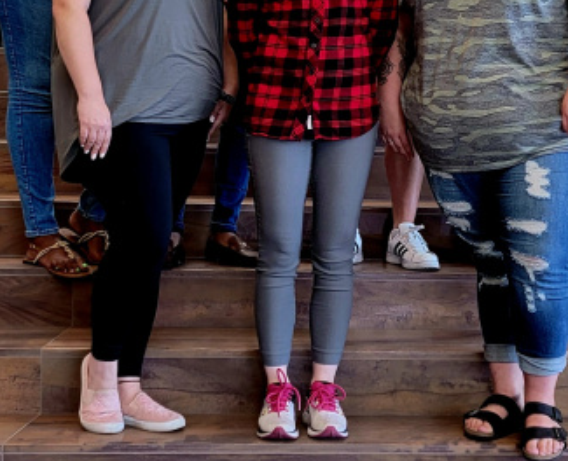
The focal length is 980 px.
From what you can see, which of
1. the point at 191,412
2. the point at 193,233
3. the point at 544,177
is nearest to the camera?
the point at 544,177

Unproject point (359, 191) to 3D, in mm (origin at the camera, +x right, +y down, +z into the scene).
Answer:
(169, -90, 2193)

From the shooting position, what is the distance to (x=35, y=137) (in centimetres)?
261

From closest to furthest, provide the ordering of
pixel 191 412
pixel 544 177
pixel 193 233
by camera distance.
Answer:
1. pixel 544 177
2. pixel 191 412
3. pixel 193 233

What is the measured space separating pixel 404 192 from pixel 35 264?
3.34ft

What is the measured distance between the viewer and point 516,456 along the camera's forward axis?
220 cm

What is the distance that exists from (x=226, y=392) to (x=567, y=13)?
1194mm

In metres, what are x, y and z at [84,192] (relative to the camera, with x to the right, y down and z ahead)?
(-0.55, -0.11, 2.72)

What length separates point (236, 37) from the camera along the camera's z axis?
2.21 metres

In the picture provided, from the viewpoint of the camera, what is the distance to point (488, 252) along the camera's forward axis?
2237mm

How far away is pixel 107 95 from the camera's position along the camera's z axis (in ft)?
6.97

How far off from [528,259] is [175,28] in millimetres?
915

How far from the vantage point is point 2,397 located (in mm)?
2439

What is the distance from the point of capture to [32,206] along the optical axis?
2640 mm

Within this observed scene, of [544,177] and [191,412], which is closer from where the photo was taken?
[544,177]

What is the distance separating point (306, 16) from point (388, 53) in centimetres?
22

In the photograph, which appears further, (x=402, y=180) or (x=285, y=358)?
(x=402, y=180)

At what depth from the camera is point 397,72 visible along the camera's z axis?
7.34 feet

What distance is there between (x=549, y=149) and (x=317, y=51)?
1.77 ft

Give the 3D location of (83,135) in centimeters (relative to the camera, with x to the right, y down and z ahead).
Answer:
(-42, -20, 207)

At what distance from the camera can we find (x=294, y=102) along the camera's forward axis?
2.10m

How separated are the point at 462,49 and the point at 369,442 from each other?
89 cm
